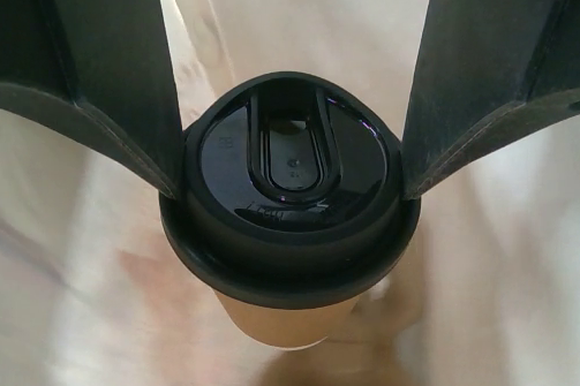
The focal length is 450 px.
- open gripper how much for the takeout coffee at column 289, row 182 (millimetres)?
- 78 mm
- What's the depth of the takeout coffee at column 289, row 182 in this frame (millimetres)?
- 139 mm
